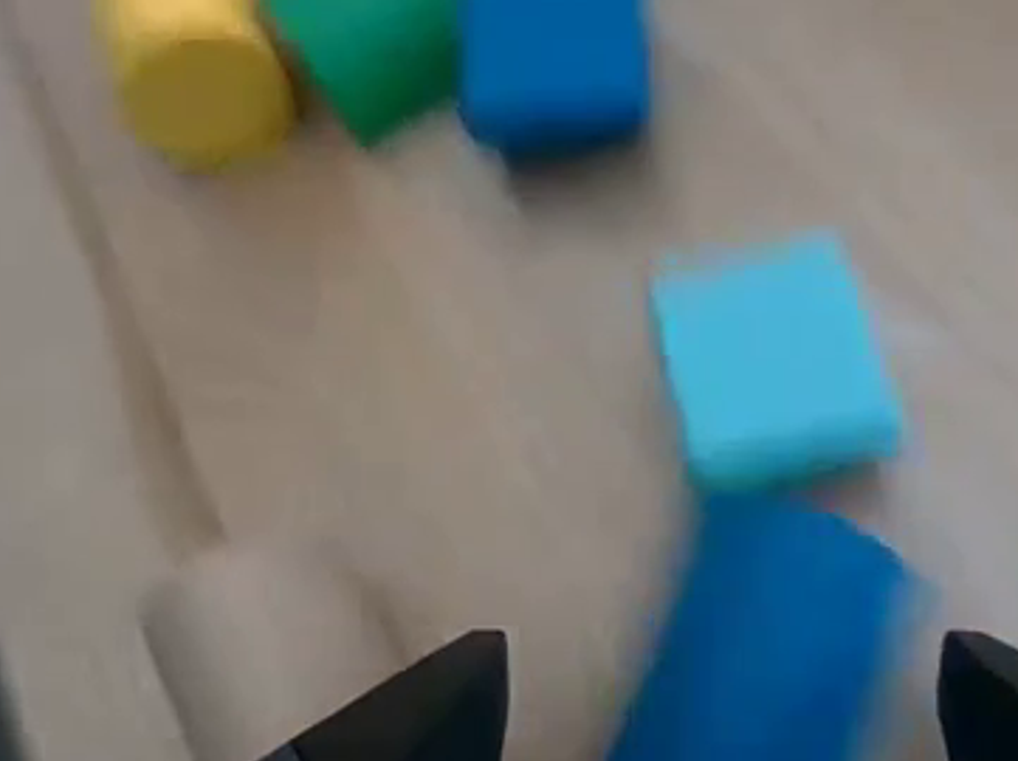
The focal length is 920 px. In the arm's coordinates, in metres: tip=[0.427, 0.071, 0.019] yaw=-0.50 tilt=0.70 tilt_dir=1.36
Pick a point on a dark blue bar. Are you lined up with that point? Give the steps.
Dark blue bar: at (714, 742)
Spot straight below the gripper: (733, 667)
Gap right in the image ≈ -0.002 m
Gap up in the image ≈ -0.008 m
Image right, in the arm's axes = (cos(yaw), sin(yaw)) = (cos(-0.50), sin(-0.50)) = (0.878, -0.479)
Image up, in the arm's axes = (-sin(yaw), cos(yaw)) = (0.479, 0.878)
Move = gap right · image right + gap up · image up = -0.002 · (0.878, -0.479) + (-0.008) · (0.479, 0.878) = (-0.006, -0.006) m
Goal = tip + move = (0.427, 0.071) + (-0.006, -0.006) = (0.421, 0.065) m
Distance to move = √((-0.006)² + (-0.006)²) = 0.008 m
Lined up (within 0.02 m)? 0.008 < 0.02, so yes
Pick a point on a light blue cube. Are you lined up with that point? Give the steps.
Light blue cube: at (779, 353)
Spot straight below the gripper: (733, 667)
Gap right in the image ≈ 0.008 m
Gap up in the image ≈ 0.044 m
Image right, in the arm's axes = (cos(yaw), sin(yaw)) = (cos(-0.50), sin(-0.50)) = (0.878, -0.479)
Image up, in the arm's axes = (-sin(yaw), cos(yaw)) = (0.479, 0.878)
Move = gap right · image right + gap up · image up = 0.008 · (0.878, -0.479) + 0.044 · (0.479, 0.878) = (0.028, 0.035) m
Goal = tip + move = (0.427, 0.071) + (0.028, 0.035) = (0.455, 0.106) m
Distance to move = √(0.028² + 0.035²) = 0.045 m
Lined up (within 0.02 m)? 0.045 ≥ 0.02, so no
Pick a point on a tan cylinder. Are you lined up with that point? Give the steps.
Tan cylinder: at (252, 641)
Spot straight below the gripper: (733, 667)
Gap right in the image ≈ -0.061 m
Gap up in the image ≈ 0.004 m
Image right, in the arm's axes = (cos(yaw), sin(yaw)) = (cos(-0.50), sin(-0.50)) = (0.878, -0.479)
Image up, in the arm's axes = (-sin(yaw), cos(yaw)) = (0.479, 0.878)
Move = gap right · image right + gap up · image up = -0.061 · (0.878, -0.479) + 0.004 · (0.479, 0.878) = (-0.052, 0.033) m
Goal = tip + move = (0.427, 0.071) + (-0.052, 0.033) = (0.375, 0.104) m
Distance to move = √((-0.052)² + 0.033²) = 0.062 m
Lined up (within 0.02 m)? 0.062 ≥ 0.02, so no
